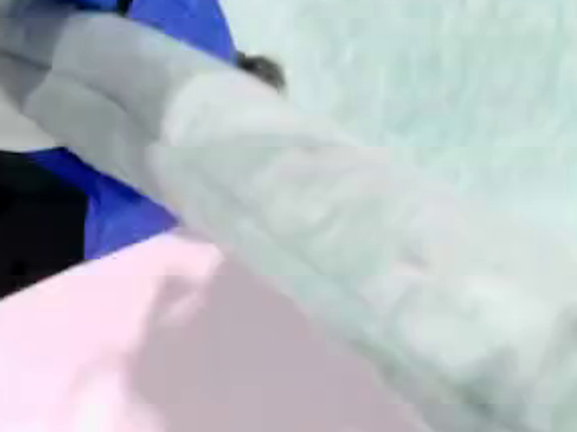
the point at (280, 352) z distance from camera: 160 mm
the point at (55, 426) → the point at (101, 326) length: 26 mm
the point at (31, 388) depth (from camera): 191 mm
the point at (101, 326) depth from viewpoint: 182 mm
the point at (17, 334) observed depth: 195 mm
